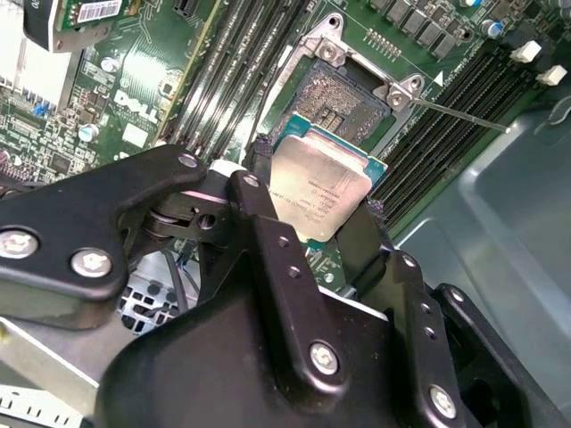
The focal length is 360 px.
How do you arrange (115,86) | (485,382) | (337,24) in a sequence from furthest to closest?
1. (115,86)
2. (337,24)
3. (485,382)

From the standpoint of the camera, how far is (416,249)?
23.2 centimetres

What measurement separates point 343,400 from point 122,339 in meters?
0.04

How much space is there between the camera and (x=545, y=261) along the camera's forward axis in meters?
0.15

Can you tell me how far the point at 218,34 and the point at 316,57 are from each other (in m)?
0.05

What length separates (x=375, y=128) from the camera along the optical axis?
20.9cm

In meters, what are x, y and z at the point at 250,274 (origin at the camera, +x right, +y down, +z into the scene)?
(-0.008, 0.015, 0.084)

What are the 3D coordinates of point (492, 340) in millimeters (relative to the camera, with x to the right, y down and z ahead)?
(58, 36, 98)

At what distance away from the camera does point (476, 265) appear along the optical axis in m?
0.18

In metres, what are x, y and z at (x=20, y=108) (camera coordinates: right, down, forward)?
(-0.157, -0.062, 0.209)

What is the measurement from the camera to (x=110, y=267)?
0.06 metres

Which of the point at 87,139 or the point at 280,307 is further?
the point at 87,139

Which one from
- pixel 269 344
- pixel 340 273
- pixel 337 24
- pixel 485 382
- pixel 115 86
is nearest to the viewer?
pixel 269 344

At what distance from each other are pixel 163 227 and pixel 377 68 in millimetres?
148

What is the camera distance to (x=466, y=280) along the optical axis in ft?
0.61

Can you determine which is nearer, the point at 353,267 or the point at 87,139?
the point at 353,267

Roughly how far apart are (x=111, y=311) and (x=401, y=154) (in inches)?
7.48

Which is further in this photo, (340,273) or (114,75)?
(340,273)

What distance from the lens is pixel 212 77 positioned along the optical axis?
19.4 centimetres

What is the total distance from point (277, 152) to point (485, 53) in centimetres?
13.0

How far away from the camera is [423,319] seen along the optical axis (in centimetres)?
8.8

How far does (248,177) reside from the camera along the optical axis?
0.367 feet

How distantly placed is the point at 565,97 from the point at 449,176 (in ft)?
0.23
